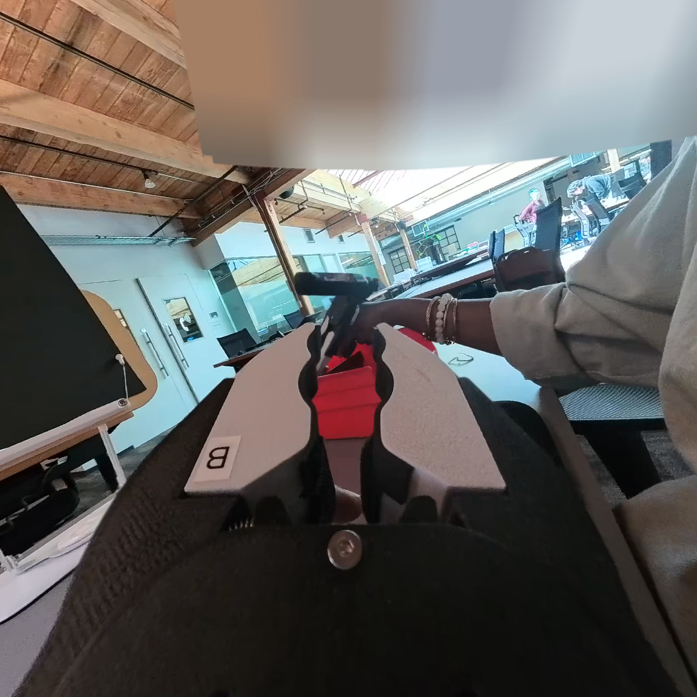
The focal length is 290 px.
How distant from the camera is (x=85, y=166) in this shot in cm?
352.5

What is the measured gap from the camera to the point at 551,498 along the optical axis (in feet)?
0.198

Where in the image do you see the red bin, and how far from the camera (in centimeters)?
(345, 407), 39.7 centimeters

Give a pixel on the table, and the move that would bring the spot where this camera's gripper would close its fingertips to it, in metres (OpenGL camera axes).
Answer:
(505, 380), offset (0.224, -0.056, -0.273)

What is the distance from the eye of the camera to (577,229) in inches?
165.59

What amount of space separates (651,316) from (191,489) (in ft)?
1.222

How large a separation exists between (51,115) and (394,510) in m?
4.131

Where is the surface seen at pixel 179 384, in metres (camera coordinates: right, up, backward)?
(-2.819, -0.601, -4.867)

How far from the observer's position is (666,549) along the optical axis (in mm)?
150

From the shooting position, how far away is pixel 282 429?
0.249 ft

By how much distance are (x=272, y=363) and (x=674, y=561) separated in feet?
0.697

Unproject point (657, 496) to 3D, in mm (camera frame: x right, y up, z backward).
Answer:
(197, -94, -186)

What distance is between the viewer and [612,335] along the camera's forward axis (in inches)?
11.55

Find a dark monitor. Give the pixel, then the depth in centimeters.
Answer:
[49,339], 44.6 centimeters

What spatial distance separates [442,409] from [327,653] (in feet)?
0.187

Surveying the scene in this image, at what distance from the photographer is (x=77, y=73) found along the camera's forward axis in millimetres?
2502

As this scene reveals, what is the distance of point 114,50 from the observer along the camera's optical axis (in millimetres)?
2432

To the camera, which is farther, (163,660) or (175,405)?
(175,405)

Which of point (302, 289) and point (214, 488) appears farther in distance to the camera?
point (302, 289)
